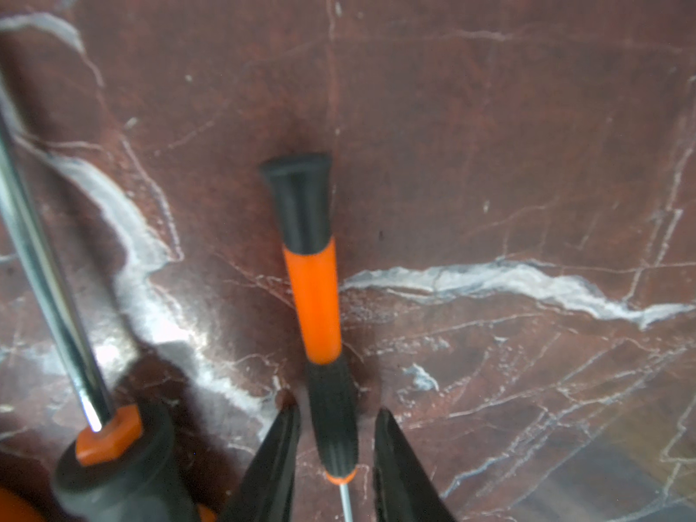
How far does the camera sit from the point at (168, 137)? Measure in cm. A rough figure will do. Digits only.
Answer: 6
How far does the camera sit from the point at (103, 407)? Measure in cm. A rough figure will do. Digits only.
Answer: 7
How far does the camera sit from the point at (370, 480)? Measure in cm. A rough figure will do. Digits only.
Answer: 12
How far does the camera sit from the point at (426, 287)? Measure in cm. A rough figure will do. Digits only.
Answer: 9
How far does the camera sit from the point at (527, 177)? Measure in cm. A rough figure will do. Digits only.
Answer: 8
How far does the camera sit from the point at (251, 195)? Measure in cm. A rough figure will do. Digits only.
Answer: 7
